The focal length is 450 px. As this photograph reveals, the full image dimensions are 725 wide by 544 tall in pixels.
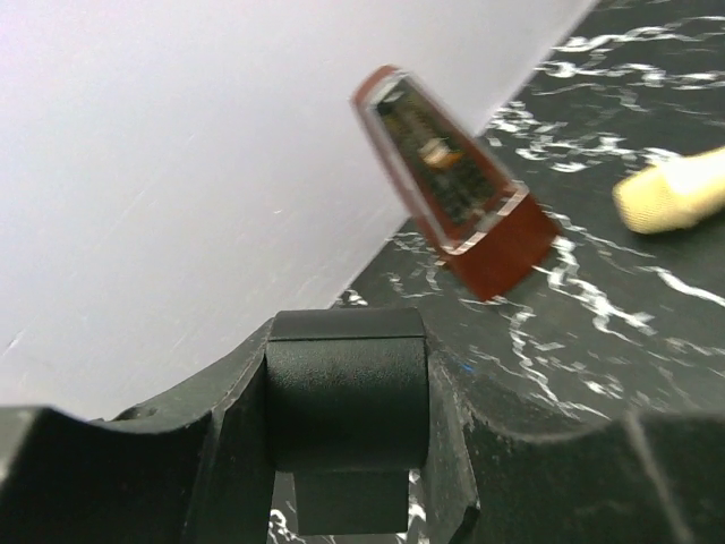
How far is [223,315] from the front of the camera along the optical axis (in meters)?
0.48

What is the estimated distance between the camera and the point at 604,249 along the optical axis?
13.94 inches

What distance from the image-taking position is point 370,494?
140 mm

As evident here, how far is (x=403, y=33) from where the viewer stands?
0.45 metres

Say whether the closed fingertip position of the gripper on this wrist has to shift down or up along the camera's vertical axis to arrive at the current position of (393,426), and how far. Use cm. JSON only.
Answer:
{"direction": "down", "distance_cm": 1.9}

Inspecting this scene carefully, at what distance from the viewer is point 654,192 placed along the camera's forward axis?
0.31 metres

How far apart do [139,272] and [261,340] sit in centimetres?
35.1

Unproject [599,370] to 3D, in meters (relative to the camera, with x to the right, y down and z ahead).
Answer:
(0.173, 0.066, 0.309)

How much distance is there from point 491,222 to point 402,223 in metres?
0.18

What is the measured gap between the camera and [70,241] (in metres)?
0.38

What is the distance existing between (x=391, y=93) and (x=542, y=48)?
0.34m

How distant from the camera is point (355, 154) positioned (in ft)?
1.55

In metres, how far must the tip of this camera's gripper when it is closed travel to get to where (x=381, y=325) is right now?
0.03

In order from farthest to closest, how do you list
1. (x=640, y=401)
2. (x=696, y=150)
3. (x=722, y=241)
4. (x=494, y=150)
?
(x=494, y=150) → (x=696, y=150) → (x=722, y=241) → (x=640, y=401)

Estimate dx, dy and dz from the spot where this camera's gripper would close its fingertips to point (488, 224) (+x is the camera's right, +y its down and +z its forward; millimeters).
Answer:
(110, -59, 207)

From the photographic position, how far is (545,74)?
51.5 cm

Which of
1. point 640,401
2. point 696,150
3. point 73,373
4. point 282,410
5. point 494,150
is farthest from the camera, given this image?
point 494,150

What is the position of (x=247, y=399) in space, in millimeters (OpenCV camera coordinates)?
(-22, 25, 90)

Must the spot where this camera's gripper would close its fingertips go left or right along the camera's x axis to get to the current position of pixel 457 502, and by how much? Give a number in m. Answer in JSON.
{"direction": "right", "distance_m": 0.021}

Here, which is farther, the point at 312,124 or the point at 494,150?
the point at 494,150

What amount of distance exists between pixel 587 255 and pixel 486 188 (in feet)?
0.33

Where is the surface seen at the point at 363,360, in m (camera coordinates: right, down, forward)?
(0.002, 0.021, 0.110)

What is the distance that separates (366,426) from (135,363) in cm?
41.5

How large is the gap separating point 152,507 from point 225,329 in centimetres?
44.4

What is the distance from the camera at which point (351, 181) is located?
48.3 centimetres

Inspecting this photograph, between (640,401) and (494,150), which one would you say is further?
(494,150)

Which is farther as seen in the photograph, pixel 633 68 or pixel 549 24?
pixel 549 24
